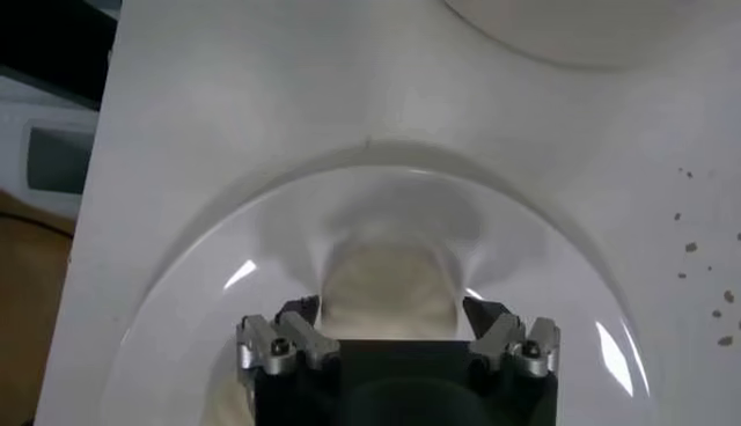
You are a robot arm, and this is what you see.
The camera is 249 mm above the tabletop.
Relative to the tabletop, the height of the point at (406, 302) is 22 mm.
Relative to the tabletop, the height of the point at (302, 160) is 0 mm.
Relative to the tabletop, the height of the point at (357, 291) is 20 mm.
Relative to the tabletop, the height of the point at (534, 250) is 22 mm.
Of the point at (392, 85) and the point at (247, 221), the point at (247, 221) is higher.
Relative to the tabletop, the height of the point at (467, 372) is 120 mm.
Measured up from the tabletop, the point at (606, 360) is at 17 mm.
